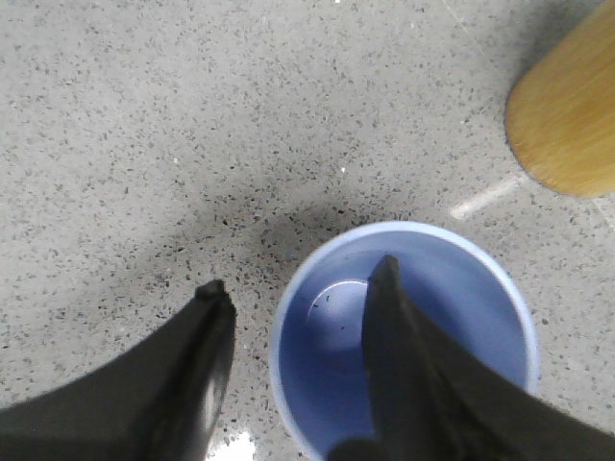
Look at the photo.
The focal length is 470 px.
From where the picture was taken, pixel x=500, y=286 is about 5.6 in away.
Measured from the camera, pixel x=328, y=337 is 9.3 in away.
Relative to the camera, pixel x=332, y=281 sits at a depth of 9.4 in.
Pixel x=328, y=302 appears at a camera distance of 9.4 in.
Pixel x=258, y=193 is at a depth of 9.8 in.
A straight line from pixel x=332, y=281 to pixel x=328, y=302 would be 0.4 in long.
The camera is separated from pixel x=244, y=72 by 10.3 in.
